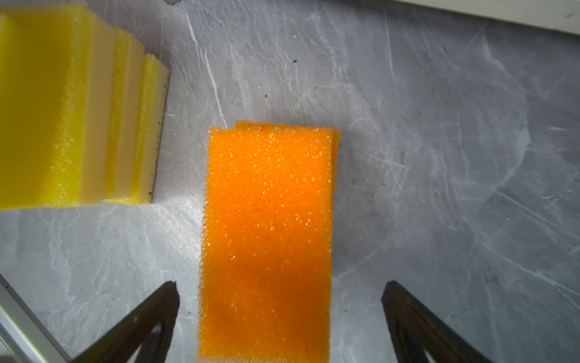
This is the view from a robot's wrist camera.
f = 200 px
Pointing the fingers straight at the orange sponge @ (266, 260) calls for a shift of 1 centimetre left and 1 centimetre up.
